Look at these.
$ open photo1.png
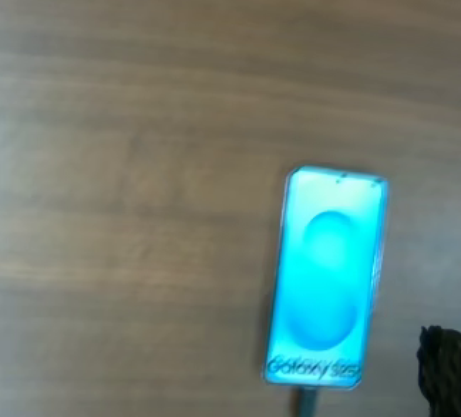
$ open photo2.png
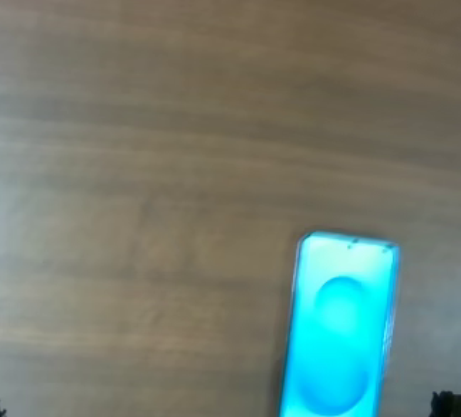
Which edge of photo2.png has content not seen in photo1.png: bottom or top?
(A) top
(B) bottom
A

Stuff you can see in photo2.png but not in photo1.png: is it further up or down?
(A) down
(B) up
B

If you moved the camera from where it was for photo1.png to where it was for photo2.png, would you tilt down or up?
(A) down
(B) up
B

